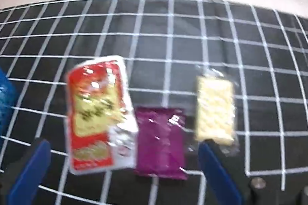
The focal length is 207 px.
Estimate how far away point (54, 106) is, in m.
0.265
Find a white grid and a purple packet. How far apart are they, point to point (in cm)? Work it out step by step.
White grid: at (190, 44), depth ≈ 28.2 cm
Purple packet: at (160, 141), depth ≈ 21.2 cm
Offset across the image ≈ 13.2 cm
Depth offset = 28.2 - 21.2 = 7.0 cm
Straight-line distance = √(offset across the image² + depth offset²) = √(13.2² + 7.0²) = 14.9 cm
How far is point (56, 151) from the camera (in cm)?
23.2
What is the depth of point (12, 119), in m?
0.264
